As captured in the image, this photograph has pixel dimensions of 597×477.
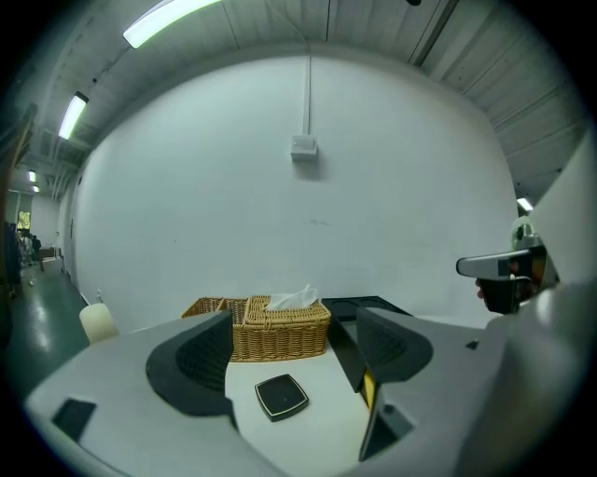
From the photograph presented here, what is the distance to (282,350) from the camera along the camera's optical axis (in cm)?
24.5

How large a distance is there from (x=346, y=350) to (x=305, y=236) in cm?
34.0

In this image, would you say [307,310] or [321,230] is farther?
[321,230]

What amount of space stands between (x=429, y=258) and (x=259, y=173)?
0.743m

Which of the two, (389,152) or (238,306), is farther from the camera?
(389,152)

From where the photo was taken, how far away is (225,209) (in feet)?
1.585

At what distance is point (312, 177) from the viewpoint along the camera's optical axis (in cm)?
47.2

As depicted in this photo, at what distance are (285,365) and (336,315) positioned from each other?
16.2cm

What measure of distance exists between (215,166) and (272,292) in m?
0.545

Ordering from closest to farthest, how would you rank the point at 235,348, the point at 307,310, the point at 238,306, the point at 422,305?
the point at 235,348, the point at 307,310, the point at 238,306, the point at 422,305

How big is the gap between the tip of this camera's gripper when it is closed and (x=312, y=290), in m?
0.252

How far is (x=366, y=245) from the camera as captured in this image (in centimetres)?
45.7

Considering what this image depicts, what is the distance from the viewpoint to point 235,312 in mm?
324

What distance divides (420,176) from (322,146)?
433 mm

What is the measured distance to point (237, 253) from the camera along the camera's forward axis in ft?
1.560

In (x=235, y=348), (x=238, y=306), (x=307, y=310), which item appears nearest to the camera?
(x=235, y=348)

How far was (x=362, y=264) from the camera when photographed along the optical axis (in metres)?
0.456

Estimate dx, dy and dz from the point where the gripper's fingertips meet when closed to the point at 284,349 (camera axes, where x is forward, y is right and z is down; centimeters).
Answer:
(13.6, -3.8, 17.5)

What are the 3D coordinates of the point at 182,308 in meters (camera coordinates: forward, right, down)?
(0.478, -0.511, 0.306)

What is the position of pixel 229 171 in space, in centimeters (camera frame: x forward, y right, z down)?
(48.8, -27.2, -26.6)

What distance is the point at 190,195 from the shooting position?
0.494 m

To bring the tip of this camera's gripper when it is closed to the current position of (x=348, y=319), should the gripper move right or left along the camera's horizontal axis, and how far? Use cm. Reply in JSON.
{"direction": "right", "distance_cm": 11.3}

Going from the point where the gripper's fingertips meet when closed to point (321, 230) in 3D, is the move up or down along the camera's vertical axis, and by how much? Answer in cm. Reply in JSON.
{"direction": "up", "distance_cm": 8.4}

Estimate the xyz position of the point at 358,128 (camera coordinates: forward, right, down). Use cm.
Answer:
(47.2, 25.1, -46.8)

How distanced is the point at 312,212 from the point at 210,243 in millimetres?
396

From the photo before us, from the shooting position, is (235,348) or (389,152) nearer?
(235,348)

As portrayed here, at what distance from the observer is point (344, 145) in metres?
0.472
